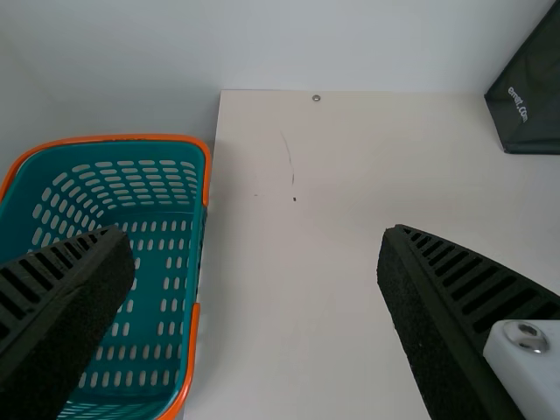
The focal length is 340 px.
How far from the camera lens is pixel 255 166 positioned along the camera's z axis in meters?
0.516

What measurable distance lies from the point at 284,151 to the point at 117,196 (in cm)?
27.0

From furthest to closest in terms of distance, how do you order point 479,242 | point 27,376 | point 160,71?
point 160,71 → point 479,242 → point 27,376

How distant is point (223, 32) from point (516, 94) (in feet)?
1.483

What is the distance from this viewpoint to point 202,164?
42.1 cm

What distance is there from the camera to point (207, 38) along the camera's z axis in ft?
1.689

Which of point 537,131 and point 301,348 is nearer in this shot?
point 301,348

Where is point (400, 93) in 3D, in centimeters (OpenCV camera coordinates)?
(21.0, -19.4, 59.4)

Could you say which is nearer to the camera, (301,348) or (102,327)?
(102,327)

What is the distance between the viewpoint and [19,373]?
6.4cm

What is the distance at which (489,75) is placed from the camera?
572 mm

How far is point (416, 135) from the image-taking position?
0.551 meters

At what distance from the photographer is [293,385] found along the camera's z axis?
0.380 meters

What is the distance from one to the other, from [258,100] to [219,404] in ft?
1.472

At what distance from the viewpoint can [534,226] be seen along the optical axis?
48.1 centimetres

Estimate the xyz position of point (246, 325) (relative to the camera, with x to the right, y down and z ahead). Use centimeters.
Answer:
(-4.0, 14.6, 41.0)

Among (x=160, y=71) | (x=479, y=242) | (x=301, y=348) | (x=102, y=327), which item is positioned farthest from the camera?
(x=160, y=71)

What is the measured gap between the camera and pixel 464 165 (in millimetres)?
526

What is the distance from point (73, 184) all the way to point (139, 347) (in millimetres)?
247

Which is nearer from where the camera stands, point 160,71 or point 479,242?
point 479,242

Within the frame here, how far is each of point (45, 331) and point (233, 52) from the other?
537 millimetres

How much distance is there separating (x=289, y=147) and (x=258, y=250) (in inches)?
6.90

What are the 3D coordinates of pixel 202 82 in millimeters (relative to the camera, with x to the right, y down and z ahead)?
(-134, -210, 588)
